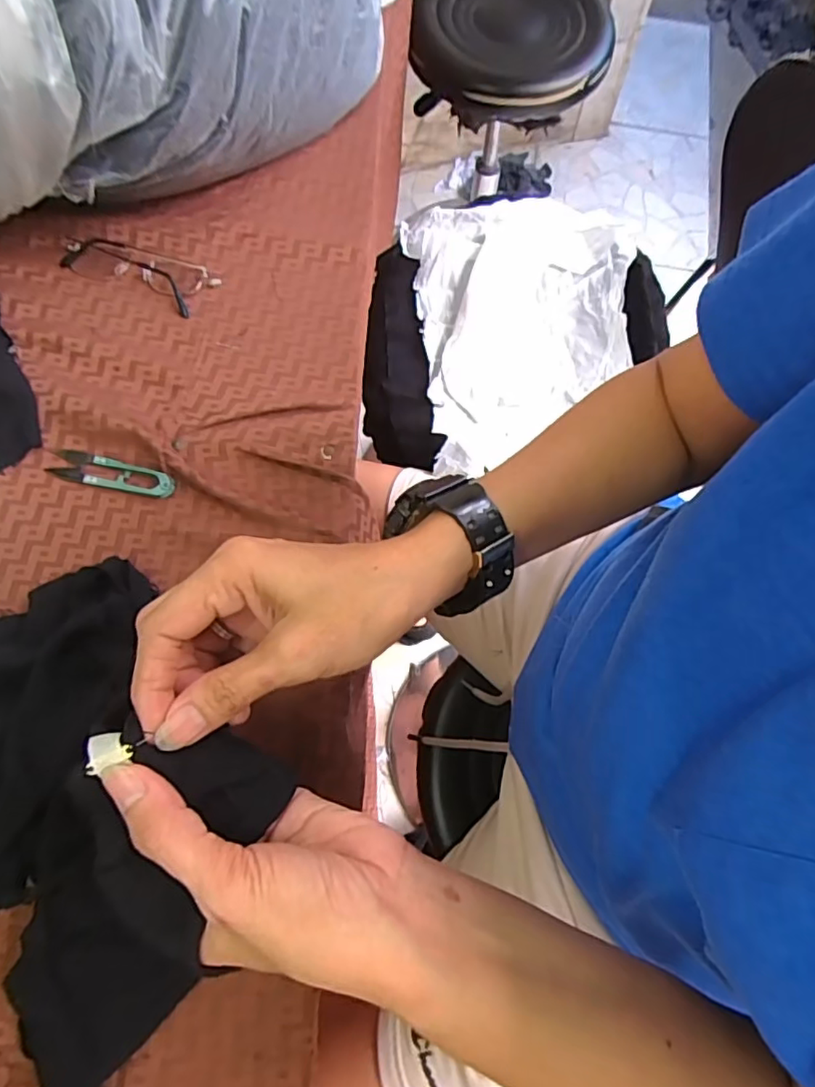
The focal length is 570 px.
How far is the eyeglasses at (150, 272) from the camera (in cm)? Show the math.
Opposite edges: (68, 240), (199, 293)
Real span ≈ 12.5 cm
Apparent span = √((199 − 68)² + (293 − 240)²) = 141 px
Depth = focal length × real span ÷ apparent span = 570 × 12.5 ÷ 141 = 50.5 cm
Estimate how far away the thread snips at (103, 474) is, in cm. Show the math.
Opposite edges: (45, 469), (174, 494)
Real span ≈ 10.2 cm
Apparent span = √((174 − 45)² + (494 − 469)²) = 131 px
Depth = focal length × real span ÷ apparent span = 570 × 10.2 ÷ 131 = 44.4 cm
